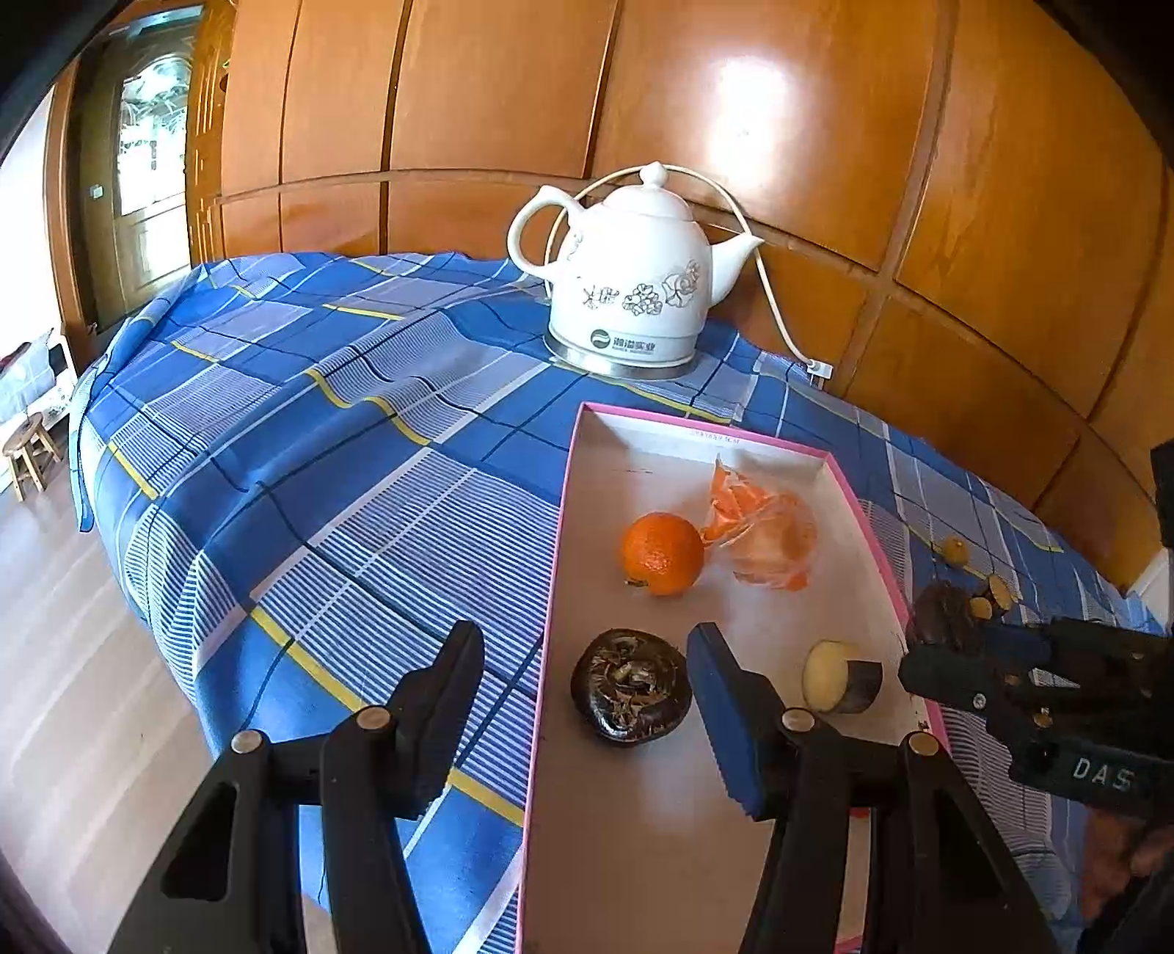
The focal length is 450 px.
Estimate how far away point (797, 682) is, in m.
0.19
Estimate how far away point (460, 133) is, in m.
0.47
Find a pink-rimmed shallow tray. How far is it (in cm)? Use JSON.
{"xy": [642, 856], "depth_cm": 12.8}
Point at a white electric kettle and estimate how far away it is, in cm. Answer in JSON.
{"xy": [637, 276], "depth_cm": 33.0}
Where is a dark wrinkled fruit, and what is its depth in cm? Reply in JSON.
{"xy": [629, 684], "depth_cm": 15.6}
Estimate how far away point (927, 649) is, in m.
0.12
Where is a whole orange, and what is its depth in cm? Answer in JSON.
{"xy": [662, 551], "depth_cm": 19.6}
